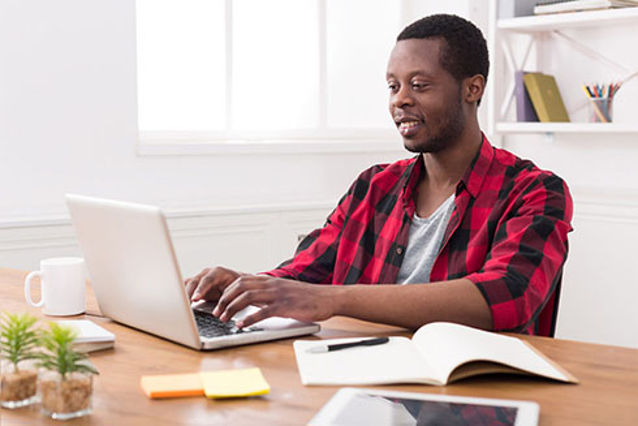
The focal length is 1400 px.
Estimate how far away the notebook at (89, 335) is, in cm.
209.0
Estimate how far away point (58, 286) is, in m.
2.326
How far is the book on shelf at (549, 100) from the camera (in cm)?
436.8
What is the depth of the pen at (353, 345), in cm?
205.8
